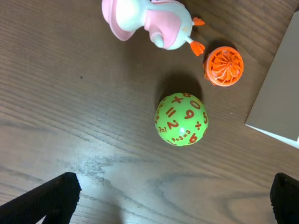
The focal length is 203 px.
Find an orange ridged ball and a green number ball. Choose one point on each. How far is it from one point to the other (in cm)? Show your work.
Orange ridged ball: at (224, 64), depth: about 26.3 cm
Green number ball: at (182, 118), depth: about 22.1 cm
Gap in the image plane: about 8.9 cm
Depth gap = 26.3 - 22.1 = 4.2 cm
Distance = sqrt(gap in the image plane^2 + depth gap^2) = sqrt(8.9^2 + 4.2^2) = 9.8 cm
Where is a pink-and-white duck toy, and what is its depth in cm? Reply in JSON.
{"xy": [148, 21], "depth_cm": 22.3}
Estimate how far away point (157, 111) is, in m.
0.243
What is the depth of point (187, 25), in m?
0.229
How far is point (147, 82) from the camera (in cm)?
27.3
